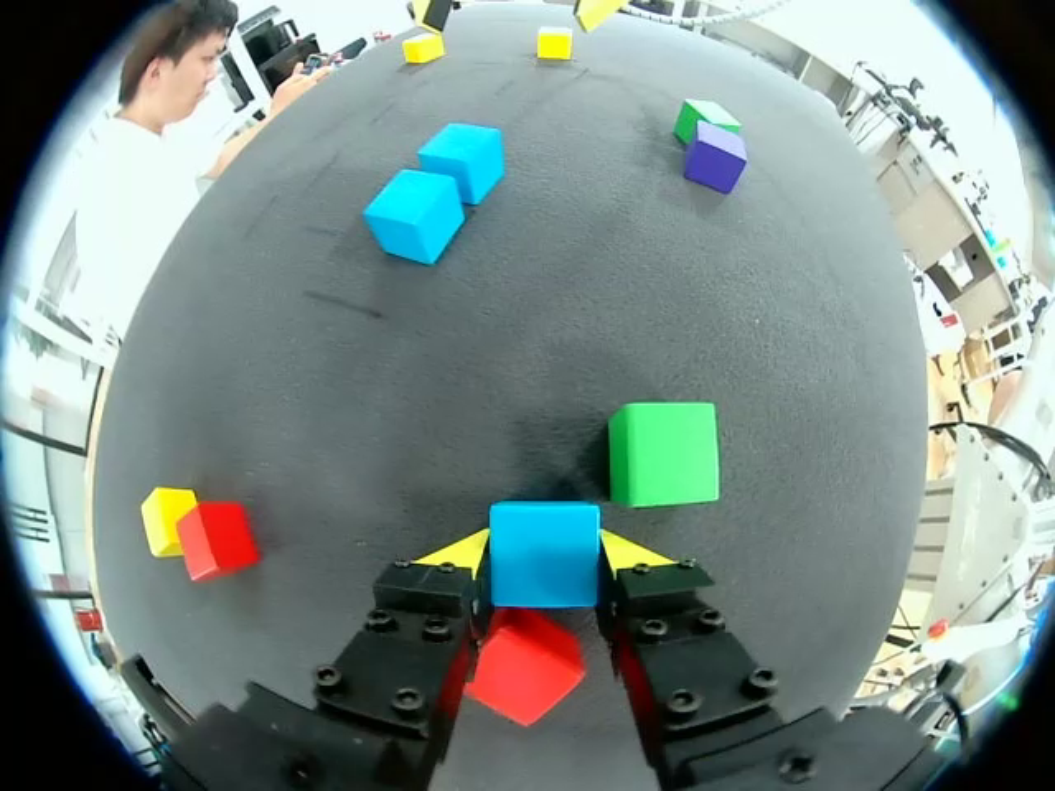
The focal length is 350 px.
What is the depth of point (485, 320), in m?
0.137
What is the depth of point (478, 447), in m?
0.126
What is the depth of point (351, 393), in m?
0.129
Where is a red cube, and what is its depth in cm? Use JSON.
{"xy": [525, 664], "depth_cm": 8.2}
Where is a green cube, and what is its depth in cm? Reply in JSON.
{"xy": [663, 454], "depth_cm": 9.7}
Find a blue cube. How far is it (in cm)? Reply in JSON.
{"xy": [544, 552], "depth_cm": 9.1}
